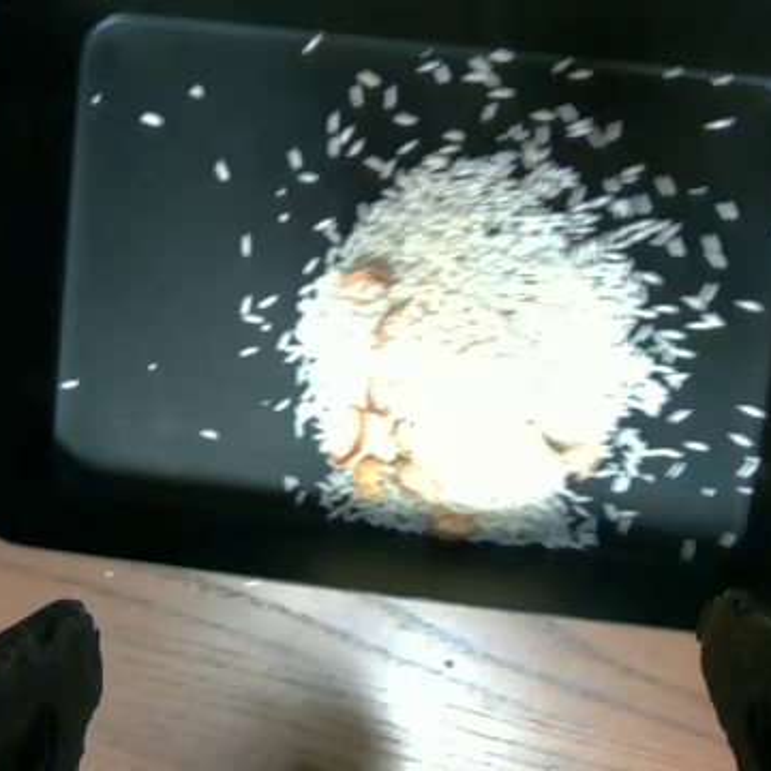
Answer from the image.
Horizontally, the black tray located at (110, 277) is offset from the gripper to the left.
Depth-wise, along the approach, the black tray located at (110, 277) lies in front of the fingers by 167 mm.
